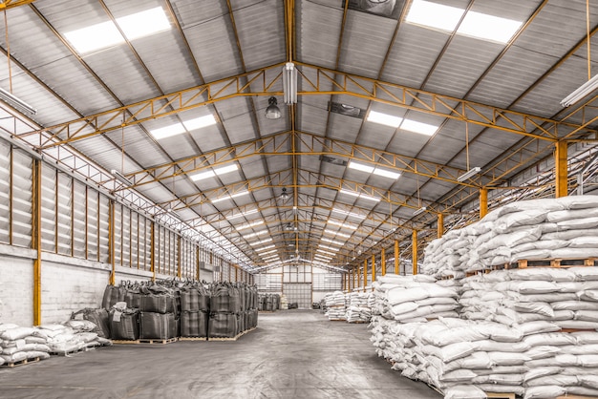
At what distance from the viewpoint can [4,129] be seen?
1073cm

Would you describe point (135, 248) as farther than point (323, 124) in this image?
Yes

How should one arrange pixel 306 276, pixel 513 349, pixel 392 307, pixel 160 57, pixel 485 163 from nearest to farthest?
pixel 513 349 < pixel 392 307 < pixel 160 57 < pixel 485 163 < pixel 306 276

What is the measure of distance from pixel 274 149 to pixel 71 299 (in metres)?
8.32

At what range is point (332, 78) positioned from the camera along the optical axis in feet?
40.5

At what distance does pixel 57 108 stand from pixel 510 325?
10.8 metres

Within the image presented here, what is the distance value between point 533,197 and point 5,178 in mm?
17818

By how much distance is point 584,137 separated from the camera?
11.9 meters

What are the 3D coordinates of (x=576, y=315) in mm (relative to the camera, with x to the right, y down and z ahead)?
(3415, 1428, 5703)

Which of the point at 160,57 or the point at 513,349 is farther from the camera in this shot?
the point at 160,57

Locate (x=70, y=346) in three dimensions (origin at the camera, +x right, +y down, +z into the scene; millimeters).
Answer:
(-5257, 3391, 10648)

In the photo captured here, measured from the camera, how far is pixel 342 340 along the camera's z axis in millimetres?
13984

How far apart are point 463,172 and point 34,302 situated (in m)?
13.8

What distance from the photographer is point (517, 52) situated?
9.34 m

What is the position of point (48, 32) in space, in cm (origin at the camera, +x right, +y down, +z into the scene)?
(-466, -310, 862)

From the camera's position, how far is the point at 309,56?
11.6 meters

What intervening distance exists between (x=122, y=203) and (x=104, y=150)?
4149mm

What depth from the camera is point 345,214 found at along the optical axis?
26625mm

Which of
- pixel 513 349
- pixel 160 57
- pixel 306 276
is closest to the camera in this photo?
pixel 513 349

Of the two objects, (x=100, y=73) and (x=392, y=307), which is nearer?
(x=392, y=307)

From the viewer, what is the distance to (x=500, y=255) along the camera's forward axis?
626cm

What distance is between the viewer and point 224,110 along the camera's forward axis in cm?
1366

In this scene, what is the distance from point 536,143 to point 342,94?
224 inches
